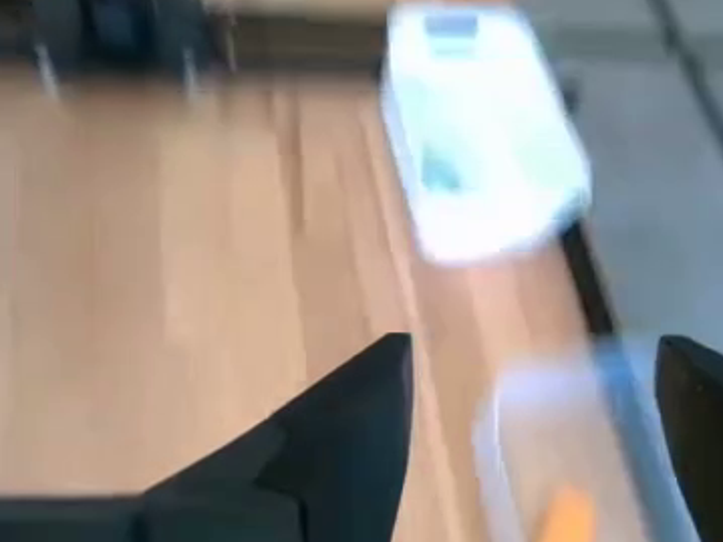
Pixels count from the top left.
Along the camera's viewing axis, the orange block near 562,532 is 45 centimetres out.
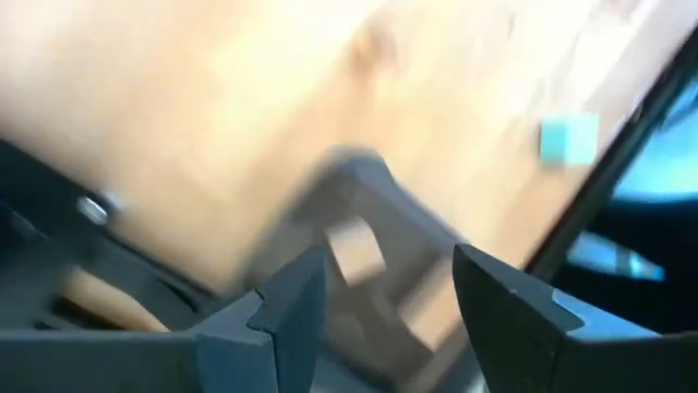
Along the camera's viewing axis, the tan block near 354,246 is 28 centimetres out.
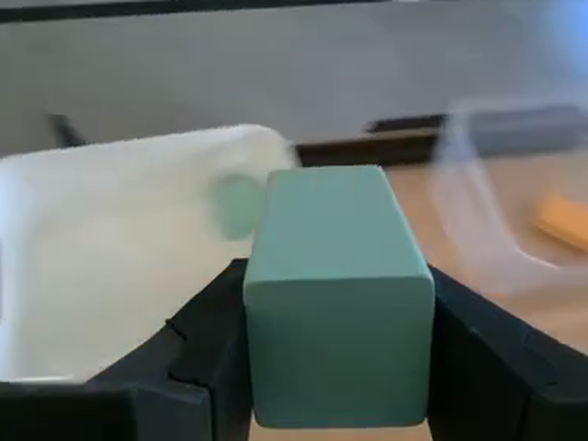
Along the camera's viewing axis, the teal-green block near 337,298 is 8 centimetres out.
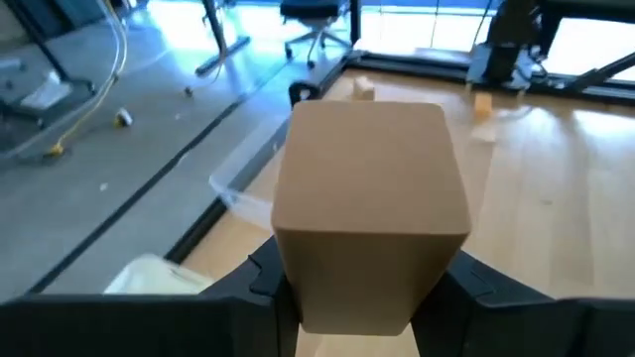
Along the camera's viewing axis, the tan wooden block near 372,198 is 5 centimetres out.
